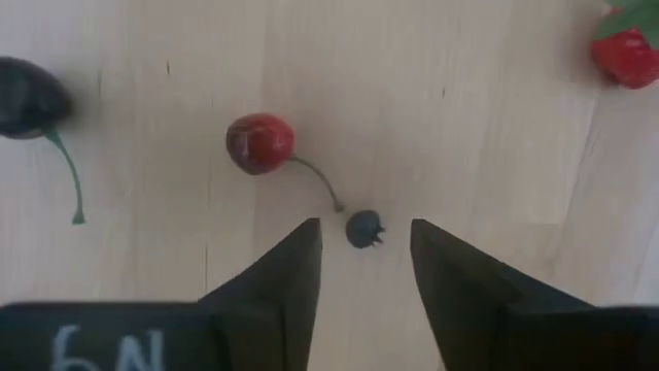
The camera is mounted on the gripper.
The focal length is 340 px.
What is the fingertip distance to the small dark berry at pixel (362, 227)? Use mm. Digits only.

31

